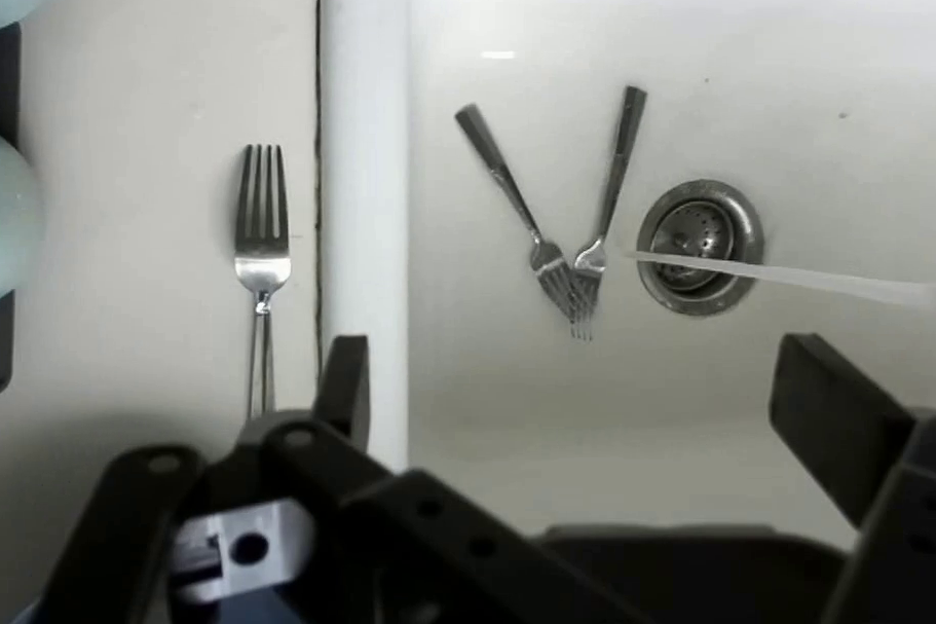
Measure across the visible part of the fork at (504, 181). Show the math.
Actual size ≈ 18.4 cm
Edge pixels: (465, 107), (577, 317)
Size in the image = √((577 - 465)² + (317 - 107)²) = 238 px
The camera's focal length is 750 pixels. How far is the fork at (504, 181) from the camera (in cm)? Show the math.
Distance from the camera = focal length · actual size / size in the image = 750 · 18.4 / 238 = 58.0 cm
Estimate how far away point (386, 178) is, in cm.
38.7
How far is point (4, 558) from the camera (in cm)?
37.5
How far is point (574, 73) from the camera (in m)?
0.578
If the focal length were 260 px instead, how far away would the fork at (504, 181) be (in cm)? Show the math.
Distance from the camera = focal length · actual size / size in the image = 260 · 18.4 / 238 = 20.1 cm
